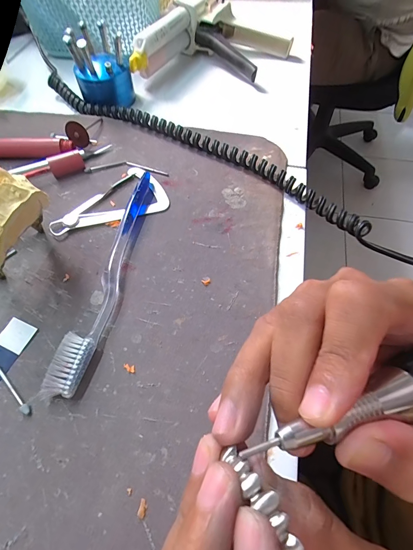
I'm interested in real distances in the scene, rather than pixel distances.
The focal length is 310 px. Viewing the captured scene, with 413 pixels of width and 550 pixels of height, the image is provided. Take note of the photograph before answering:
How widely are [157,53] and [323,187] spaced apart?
4.016ft

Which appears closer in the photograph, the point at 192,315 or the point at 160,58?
the point at 192,315

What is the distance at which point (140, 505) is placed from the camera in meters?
0.158

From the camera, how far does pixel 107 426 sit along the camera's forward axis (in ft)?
0.591

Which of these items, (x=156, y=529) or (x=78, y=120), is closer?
(x=156, y=529)

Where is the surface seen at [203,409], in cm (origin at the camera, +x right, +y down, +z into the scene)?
(-0.2, 7.9, 18.5)

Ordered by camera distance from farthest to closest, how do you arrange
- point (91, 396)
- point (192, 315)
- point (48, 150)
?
point (48, 150)
point (192, 315)
point (91, 396)

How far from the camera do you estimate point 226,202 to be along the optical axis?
275 millimetres

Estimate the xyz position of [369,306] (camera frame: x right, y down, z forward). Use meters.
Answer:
(0.053, 0.010, 0.102)

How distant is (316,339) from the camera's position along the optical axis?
0.364ft

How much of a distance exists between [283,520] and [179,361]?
12.1 centimetres

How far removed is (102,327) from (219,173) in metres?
0.176

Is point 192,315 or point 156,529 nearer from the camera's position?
point 156,529

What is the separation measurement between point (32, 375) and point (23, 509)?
0.226 feet

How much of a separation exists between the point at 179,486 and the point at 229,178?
0.239 m

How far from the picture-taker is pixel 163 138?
1.060 feet

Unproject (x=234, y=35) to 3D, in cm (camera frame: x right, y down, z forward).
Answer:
(3.7, -32.0, 42.0)

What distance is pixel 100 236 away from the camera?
255 millimetres

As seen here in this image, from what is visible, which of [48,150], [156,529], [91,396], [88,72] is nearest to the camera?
[156,529]

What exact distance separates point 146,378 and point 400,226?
1.420 m

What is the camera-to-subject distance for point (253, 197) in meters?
0.278

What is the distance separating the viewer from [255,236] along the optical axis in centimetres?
25.4

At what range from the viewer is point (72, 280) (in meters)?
0.233
